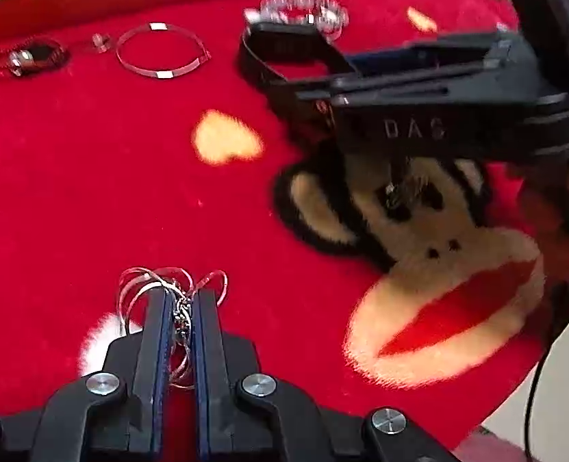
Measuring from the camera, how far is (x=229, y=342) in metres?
0.094

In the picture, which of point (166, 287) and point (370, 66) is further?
point (370, 66)

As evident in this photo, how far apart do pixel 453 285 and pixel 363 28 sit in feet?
0.636

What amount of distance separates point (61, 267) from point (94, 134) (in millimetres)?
66

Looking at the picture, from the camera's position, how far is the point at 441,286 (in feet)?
0.606

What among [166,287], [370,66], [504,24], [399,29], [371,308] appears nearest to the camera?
[166,287]

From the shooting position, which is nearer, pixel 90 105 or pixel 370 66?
pixel 90 105

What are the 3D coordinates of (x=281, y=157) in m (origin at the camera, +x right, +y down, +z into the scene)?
(-0.001, -0.034, 0.193)

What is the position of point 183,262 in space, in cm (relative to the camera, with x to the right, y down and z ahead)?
(-3.7, 1.2, 15.3)

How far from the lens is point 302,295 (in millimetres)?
162

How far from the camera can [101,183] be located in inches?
6.24

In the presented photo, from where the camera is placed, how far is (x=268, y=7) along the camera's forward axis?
0.256 metres

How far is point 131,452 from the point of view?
0.061 m

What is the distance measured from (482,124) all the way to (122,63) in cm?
17.5

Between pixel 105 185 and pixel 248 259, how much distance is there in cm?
6.5

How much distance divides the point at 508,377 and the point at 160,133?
0.659ft

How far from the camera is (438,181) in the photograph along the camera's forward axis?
0.217 m

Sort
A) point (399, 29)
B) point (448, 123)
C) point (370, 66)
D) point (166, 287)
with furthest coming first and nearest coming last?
point (399, 29)
point (370, 66)
point (166, 287)
point (448, 123)

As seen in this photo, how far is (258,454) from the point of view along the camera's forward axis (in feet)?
0.218

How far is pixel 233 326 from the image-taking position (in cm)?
14.8

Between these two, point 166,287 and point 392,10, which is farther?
point 392,10

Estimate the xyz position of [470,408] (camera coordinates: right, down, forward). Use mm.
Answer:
(84, 77, 160)

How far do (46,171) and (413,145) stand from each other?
0.142 m
